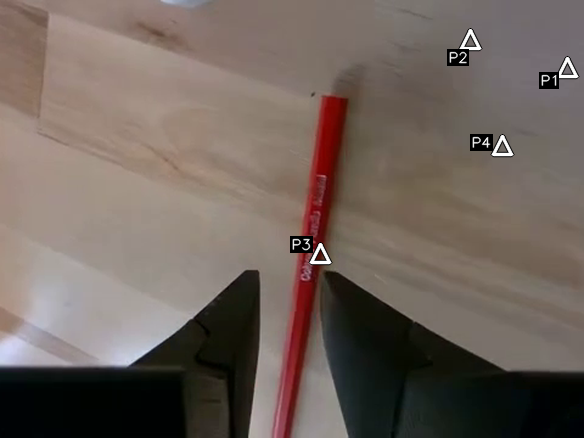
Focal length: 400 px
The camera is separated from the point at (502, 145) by 10.9 cm.
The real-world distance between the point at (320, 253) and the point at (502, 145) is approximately 5.9 cm.
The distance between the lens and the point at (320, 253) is 12.9 cm.
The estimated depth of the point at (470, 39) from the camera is 10.4 cm.
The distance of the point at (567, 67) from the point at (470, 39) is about 2.4 cm.
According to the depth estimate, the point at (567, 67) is 10.1 cm from the camera.
